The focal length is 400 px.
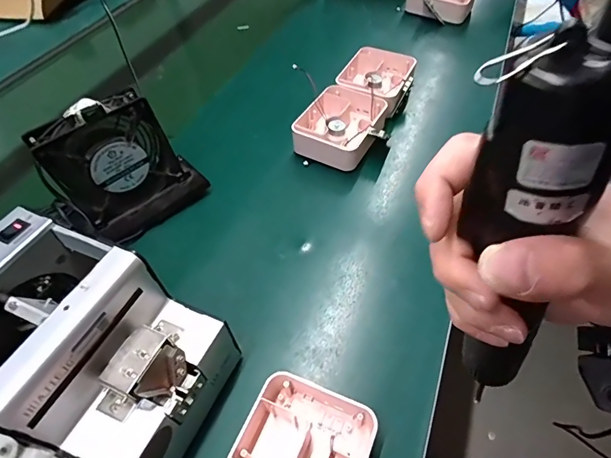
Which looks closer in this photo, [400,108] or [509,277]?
[509,277]

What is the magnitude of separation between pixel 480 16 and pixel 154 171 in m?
0.688

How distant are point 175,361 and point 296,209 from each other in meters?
0.252

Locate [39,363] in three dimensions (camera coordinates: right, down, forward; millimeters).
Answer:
(-161, 82, 253)

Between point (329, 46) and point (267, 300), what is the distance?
648mm

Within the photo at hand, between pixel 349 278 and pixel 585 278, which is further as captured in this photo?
pixel 349 278

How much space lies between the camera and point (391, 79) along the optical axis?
0.636 meters

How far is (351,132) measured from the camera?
0.586 metres

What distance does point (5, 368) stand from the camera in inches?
9.79

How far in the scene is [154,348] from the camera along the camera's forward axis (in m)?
0.295

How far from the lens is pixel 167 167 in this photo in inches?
19.39

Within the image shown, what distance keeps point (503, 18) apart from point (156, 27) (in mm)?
862

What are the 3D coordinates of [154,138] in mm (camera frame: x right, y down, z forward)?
(-170, -102, 459)

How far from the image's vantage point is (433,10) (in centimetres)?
75.7

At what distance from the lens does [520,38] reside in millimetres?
932

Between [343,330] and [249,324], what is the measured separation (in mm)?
96

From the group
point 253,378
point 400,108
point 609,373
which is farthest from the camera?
point 400,108

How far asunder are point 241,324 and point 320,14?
739 millimetres

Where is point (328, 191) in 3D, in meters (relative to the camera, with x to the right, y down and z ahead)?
(0.031, -0.050, 0.518)

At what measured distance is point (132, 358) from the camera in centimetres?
29.1

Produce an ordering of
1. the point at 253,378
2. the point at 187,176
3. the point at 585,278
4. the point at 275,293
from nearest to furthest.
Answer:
the point at 585,278, the point at 253,378, the point at 275,293, the point at 187,176

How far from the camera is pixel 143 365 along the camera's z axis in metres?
0.289

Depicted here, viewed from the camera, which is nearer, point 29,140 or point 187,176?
point 29,140
